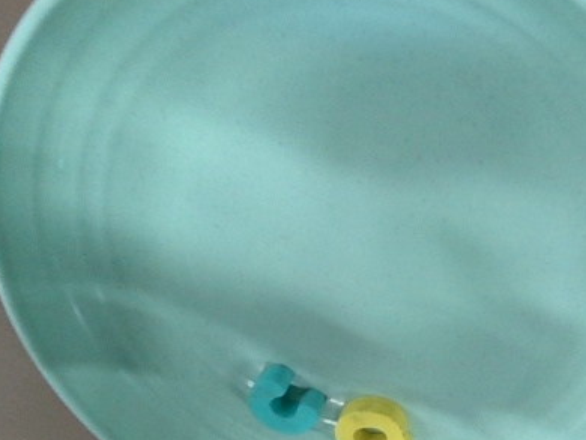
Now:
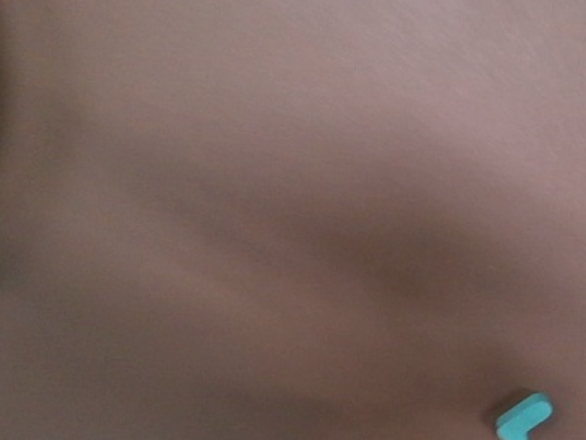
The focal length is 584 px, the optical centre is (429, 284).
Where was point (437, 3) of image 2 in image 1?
out of view
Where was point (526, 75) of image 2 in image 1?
out of view
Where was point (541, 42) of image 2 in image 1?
out of view
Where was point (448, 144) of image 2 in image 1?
out of view
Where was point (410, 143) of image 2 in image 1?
out of view
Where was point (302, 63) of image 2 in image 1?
out of view
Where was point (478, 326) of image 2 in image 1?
out of view
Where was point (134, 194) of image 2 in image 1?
out of view
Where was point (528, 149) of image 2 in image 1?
out of view
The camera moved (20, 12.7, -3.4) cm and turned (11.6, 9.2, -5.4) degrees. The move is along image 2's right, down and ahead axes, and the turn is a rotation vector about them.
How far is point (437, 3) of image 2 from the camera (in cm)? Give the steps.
Match in image 1: out of view, so can't triangulate
Depth by eye ≈ 20.4 cm
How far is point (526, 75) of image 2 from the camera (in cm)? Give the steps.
Match in image 1: out of view, so can't triangulate
Depth by eye ≈ 21.1 cm
